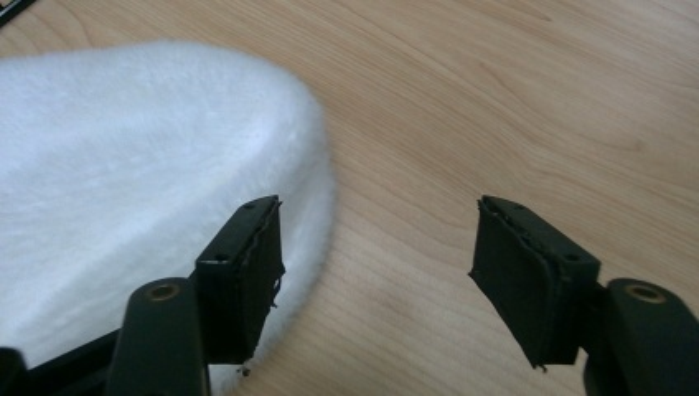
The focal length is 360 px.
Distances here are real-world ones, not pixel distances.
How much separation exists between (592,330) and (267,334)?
0.119 m

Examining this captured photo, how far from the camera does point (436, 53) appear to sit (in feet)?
0.679

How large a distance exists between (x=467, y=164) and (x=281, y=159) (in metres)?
0.095

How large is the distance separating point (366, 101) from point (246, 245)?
13.6 centimetres

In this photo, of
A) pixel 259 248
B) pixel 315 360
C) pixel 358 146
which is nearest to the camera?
pixel 259 248

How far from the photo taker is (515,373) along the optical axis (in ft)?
0.493

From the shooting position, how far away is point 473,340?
15.4 cm

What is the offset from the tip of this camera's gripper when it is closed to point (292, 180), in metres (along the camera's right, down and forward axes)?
(-0.033, -0.014, 0.043)

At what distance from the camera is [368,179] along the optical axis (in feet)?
0.582

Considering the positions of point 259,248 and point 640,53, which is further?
point 640,53

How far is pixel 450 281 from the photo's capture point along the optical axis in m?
0.162

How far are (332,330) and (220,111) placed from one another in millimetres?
106

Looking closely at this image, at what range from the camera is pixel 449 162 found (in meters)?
0.183

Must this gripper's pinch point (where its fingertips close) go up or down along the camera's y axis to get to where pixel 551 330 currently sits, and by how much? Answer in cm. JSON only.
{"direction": "down", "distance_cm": 2.0}

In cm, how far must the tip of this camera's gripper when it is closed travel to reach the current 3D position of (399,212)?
6.2

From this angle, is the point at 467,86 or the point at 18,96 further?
the point at 467,86

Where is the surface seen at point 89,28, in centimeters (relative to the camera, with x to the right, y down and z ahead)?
(-14.4, -9.4, 19.8)

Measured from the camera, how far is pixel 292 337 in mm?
150

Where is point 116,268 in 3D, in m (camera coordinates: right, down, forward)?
(-0.092, 0.028, 0.140)

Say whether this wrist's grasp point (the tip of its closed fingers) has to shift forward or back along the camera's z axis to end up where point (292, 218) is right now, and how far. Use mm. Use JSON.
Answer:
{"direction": "forward", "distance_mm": 44}

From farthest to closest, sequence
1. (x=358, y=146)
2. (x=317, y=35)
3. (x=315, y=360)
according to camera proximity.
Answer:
(x=317, y=35)
(x=358, y=146)
(x=315, y=360)

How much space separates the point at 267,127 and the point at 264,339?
89 mm

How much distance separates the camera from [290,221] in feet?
0.509

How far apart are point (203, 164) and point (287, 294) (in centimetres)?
6.6

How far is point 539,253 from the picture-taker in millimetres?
74

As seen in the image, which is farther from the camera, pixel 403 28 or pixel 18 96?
pixel 403 28

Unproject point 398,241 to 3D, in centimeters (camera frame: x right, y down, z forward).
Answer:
(2.3, 2.1, 16.7)
